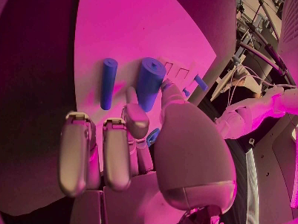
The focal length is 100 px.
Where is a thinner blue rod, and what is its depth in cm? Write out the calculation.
Pixel: (108, 82)
Edges: (103, 109), (111, 58)
Span in the image = √((111 − 103)² + (109 − 58)²) = 52 px
True span ≈ 5.1 cm
Distance = focal length × true span ÷ span in the image = 100 × 5.1 ÷ 52 = 9.8 cm
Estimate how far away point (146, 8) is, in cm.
8.0
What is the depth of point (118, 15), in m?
0.070
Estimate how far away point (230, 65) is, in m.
1.162
